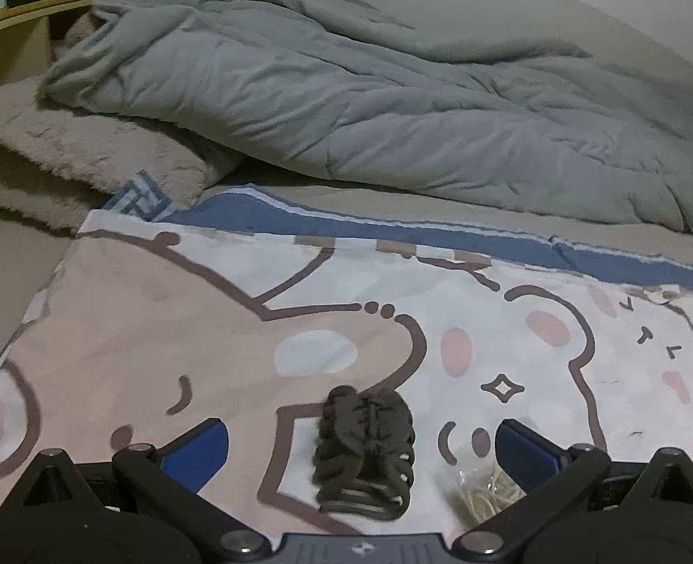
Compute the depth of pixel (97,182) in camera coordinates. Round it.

Depth: 0.41 metres.

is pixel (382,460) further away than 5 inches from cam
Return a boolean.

True

